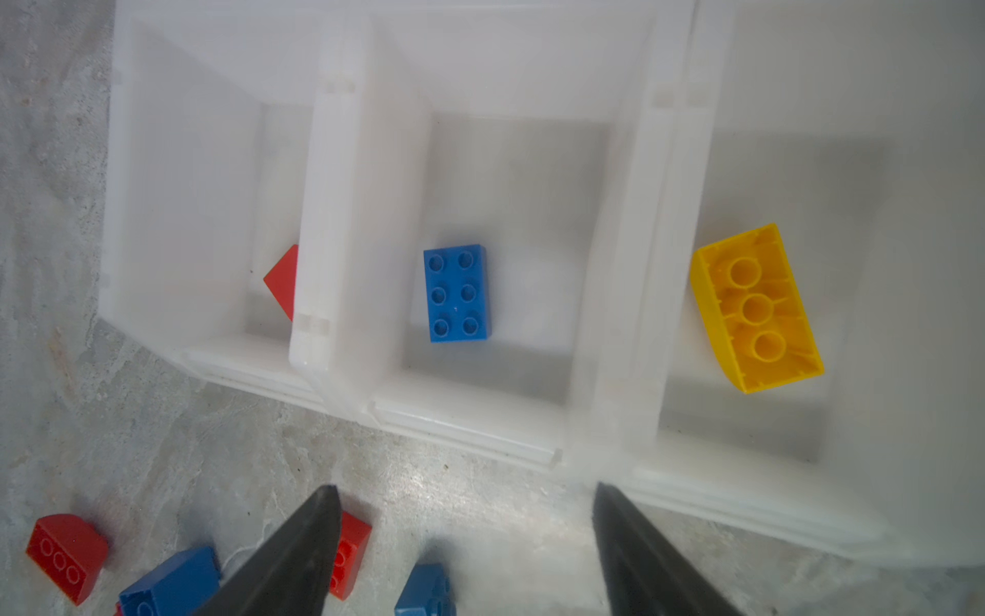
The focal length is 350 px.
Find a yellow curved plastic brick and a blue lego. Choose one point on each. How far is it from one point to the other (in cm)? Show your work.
Yellow curved plastic brick: at (744, 285), depth ~ 15.3 cm
Blue lego: at (453, 266), depth ~ 18.4 cm
Offset in the image plane ~ 13.1 cm
Depth offset = 18.4 - 15.3 = 3.1 cm
Straight-line distance = sqrt(offset in the image plane**2 + depth offset**2) = sqrt(13.1**2 + 3.1**2) = 13.5 cm
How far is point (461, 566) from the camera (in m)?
0.21
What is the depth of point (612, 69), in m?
0.14
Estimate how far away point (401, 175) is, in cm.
17.3
